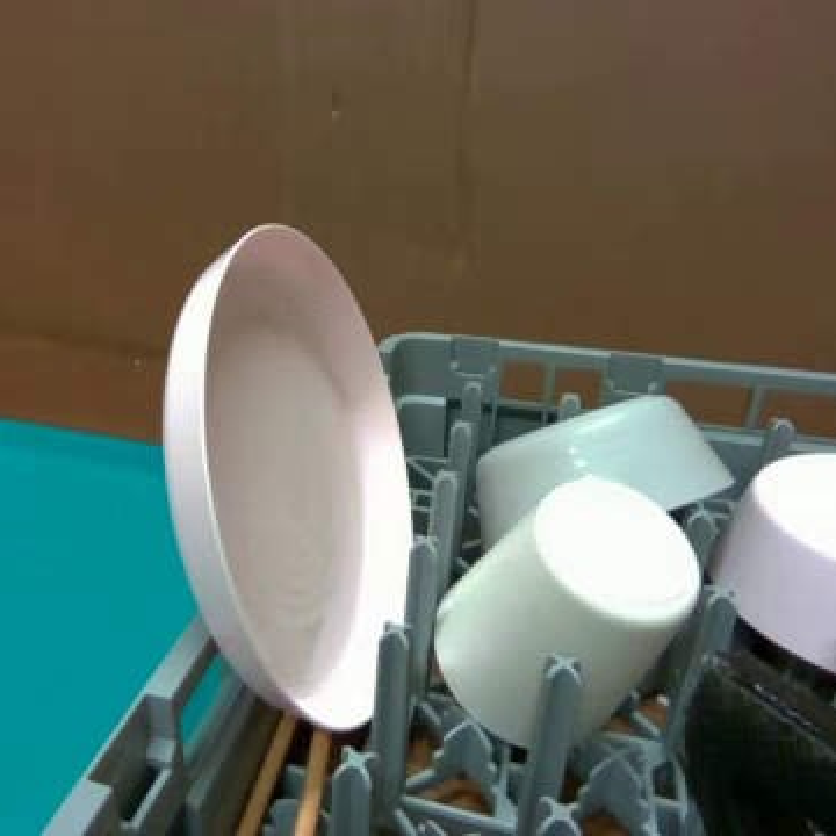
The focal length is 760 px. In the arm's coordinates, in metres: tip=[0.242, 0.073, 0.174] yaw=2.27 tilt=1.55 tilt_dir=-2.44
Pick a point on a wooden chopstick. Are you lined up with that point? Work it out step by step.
Wooden chopstick: pixel (272, 765)
Where the gripper would land if lowered vertically: below the image
Offset right in the image ≈ -0.018 m
Offset up in the image ≈ 0.117 m
Image right, in the arm's axes = (cos(yaw), sin(yaw)) = (cos(2.27), sin(2.27)) = (-0.644, 0.765)
Image up, in the arm's axes = (-sin(yaw), cos(yaw)) = (-0.765, -0.644)
Move = offset right · image right + offset up · image up = -0.018 · (-0.644, 0.765) + 0.117 · (-0.765, -0.644) = (-0.078, -0.089) m
Target = tip + move = (0.242, 0.073) + (-0.078, -0.089) = (0.164, -0.016) m
Distance to move = √((-0.078)² + (-0.089)²) = 0.118 m
Lined up (within 0.02 m)? 0.118 ≥ 0.02, so no
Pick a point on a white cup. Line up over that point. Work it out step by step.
White cup: pixel (581, 588)
Where the gripper would land if lowered vertically: below the image
Offset right in the image ≈ 0.077 m
Offset up in the image ≈ 0.114 m
Image right, in the arm's axes = (cos(yaw), sin(yaw)) = (cos(2.27), sin(2.27)) = (-0.644, 0.765)
Image up, in the arm's axes = (-sin(yaw), cos(yaw)) = (-0.765, -0.644)
Move = offset right · image right + offset up · image up = 0.077 · (-0.644, 0.765) + 0.114 · (-0.765, -0.644) = (-0.137, -0.015) m
Target = tip + move = (0.242, 0.073) + (-0.137, -0.015) = (0.105, 0.058) m
Distance to move = √((-0.137)² + (-0.015)²) = 0.138 m
Already lined up (within 0.02 m)? 0.138 ≥ 0.02, so no
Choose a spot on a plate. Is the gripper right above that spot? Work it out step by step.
Plate: pixel (289, 484)
Where the gripper would land if lowered vertically: below the image
Offset right in the image ≈ -0.015 m
Offset up in the image ≈ 0.190 m
Image right, in the arm's axes = (cos(yaw), sin(yaw)) = (cos(2.27), sin(2.27)) = (-0.644, 0.765)
Image up, in the arm's axes = (-sin(yaw), cos(yaw)) = (-0.765, -0.644)
Move = offset right · image right + offset up · image up = -0.015 · (-0.644, 0.765) + 0.190 · (-0.765, -0.644) = (-0.136, -0.134) m
Target = tip + move = (0.242, 0.073) + (-0.136, -0.134) = (0.106, -0.061) m
Distance to move = √((-0.136)² + (-0.134)²) = 0.191 m
Lined up (within 0.02 m)? 0.191 ≥ 0.02, so no
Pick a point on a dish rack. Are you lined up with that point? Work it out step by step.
Dish rack: pixel (163, 786)
Where the gripper would land if lowered vertically: below the image
Offset right in the image ≈ -0.043 m
Offset up in the image ≈ 0.070 m
Image right, in the arm's axes = (cos(yaw), sin(yaw)) = (cos(2.27), sin(2.27)) = (-0.644, 0.765)
Image up, in the arm's axes = (-sin(yaw), cos(yaw)) = (-0.765, -0.644)
Move = offset right · image right + offset up · image up = -0.043 · (-0.644, 0.765) + 0.070 · (-0.765, -0.644) = (-0.026, -0.078) m
Target = tip + move = (0.242, 0.073) + (-0.026, -0.078) = (0.216, -0.005) m
Distance to move = √((-0.026)² + (-0.078)²) = 0.082 m
Lined up (within 0.02 m)? 0.082 ≥ 0.02, so no
